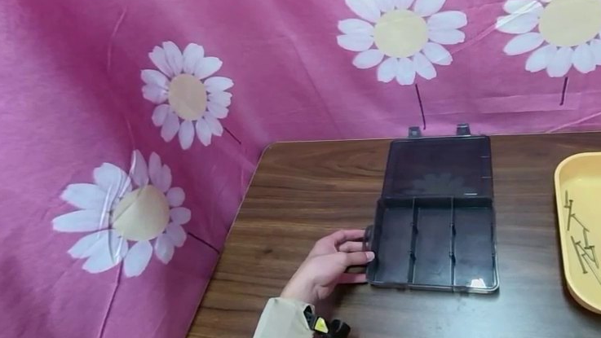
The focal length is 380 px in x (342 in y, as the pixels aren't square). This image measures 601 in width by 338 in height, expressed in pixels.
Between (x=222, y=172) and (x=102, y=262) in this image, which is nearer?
(x=102, y=262)

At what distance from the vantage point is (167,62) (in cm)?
60.4

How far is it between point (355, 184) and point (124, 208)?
1.170 feet

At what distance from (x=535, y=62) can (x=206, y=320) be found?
26.57 inches

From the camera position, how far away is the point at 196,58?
64.5 cm

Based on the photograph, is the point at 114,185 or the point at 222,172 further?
the point at 222,172

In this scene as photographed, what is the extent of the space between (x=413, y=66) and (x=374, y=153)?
0.708ft

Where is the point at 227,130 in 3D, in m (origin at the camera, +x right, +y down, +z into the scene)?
(-0.130, -0.079, 0.736)

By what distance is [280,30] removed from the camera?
56.7 centimetres

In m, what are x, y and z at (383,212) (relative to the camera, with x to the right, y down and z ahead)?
(0.135, 0.079, 0.606)

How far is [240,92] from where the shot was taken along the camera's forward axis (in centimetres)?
71.2

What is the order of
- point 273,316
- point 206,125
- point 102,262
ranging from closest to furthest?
point 273,316 → point 102,262 → point 206,125

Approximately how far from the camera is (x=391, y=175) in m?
0.654

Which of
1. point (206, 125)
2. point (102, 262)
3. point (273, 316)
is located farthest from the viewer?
point (206, 125)

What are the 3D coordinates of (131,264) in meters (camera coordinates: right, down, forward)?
(-0.205, 0.132, 0.522)

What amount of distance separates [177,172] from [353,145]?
1.040ft

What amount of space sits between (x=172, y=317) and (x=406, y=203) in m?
0.399

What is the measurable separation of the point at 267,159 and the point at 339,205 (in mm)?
220

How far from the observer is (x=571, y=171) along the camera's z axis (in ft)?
1.548

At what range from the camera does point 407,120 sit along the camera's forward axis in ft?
2.199

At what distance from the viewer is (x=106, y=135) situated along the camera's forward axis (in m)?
0.466

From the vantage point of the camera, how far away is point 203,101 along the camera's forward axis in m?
0.672

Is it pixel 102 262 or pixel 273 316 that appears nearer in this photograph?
pixel 273 316
